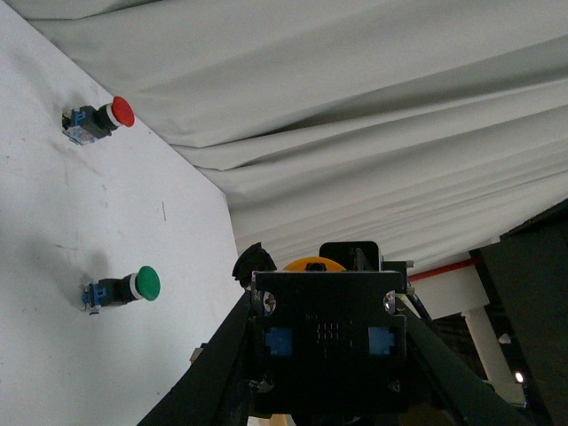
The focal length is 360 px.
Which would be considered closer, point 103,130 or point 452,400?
point 452,400

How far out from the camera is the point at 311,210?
1057mm

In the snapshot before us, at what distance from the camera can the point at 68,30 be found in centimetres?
42.9

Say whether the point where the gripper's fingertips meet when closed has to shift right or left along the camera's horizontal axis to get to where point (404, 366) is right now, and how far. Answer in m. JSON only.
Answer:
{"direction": "right", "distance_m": 0.018}

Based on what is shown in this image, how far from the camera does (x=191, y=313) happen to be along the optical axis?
2.010 ft

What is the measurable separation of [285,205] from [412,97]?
1.585 feet

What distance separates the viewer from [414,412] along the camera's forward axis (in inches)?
2.94

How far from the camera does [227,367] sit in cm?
6.9

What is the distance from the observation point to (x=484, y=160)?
3.148 feet

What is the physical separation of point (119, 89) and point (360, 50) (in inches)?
14.84

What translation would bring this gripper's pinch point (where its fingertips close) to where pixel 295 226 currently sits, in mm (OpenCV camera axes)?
(30, 7, 1061)

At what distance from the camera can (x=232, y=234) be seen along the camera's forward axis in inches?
38.67

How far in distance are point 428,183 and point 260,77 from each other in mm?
702

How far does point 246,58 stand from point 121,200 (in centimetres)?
27.4

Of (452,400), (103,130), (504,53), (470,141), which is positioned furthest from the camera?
(470,141)

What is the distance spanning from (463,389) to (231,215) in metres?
1.02

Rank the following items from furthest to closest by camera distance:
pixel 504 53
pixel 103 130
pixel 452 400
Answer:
pixel 504 53 > pixel 103 130 > pixel 452 400

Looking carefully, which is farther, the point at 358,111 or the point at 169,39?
the point at 358,111

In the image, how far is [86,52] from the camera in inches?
18.28

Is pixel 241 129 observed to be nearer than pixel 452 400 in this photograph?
No

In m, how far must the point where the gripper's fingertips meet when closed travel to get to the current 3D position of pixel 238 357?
0.04

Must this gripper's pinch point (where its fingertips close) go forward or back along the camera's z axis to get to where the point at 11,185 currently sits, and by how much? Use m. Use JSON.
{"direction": "forward", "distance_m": 0.229}

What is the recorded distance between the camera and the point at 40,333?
316mm

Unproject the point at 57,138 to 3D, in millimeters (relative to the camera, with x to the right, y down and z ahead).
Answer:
(-265, -93, 409)

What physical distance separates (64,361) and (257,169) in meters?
0.58

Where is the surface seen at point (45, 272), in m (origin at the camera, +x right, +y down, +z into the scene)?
(-0.231, 0.052, 0.340)

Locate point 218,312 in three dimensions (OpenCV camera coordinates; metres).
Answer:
(-0.135, 0.196, 0.732)
